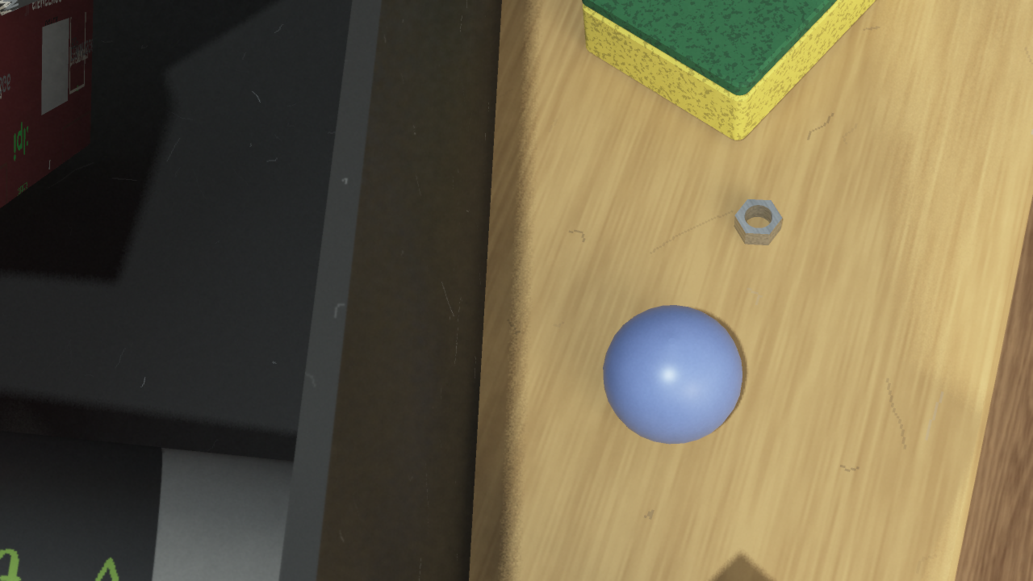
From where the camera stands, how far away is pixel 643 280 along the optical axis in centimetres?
45.1

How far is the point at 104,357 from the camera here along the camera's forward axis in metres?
0.45

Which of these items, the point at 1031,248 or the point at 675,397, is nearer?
the point at 675,397

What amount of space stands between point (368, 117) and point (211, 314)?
195 millimetres

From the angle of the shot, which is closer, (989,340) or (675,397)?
(675,397)

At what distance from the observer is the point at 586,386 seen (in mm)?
434

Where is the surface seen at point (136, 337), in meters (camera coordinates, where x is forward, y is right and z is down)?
(0.455, -0.121, 0.015)

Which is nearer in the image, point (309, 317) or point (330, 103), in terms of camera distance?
point (309, 317)

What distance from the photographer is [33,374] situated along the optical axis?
17.78 inches

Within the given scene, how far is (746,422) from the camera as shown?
0.42 meters

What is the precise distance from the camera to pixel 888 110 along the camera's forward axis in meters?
0.47

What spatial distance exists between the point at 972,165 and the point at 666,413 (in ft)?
0.48

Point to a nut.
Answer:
[761, 211]

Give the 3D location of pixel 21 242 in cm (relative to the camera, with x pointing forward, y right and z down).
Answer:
(47.8, -16.6, -1.6)

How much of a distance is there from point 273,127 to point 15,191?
0.357 feet

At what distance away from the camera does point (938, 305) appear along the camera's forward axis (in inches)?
17.17

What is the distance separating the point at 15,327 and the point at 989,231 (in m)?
0.31

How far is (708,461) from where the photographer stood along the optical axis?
0.42 m
